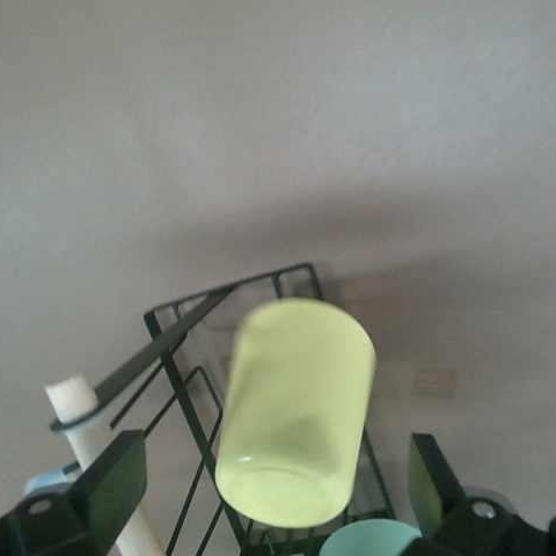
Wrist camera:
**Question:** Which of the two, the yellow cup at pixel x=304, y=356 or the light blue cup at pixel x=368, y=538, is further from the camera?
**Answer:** the light blue cup

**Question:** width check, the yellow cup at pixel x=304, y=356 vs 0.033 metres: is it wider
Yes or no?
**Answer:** yes

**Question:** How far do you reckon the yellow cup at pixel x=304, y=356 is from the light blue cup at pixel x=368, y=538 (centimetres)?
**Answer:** approx. 14.0 centimetres

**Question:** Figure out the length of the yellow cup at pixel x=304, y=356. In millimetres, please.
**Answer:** approx. 101 millimetres

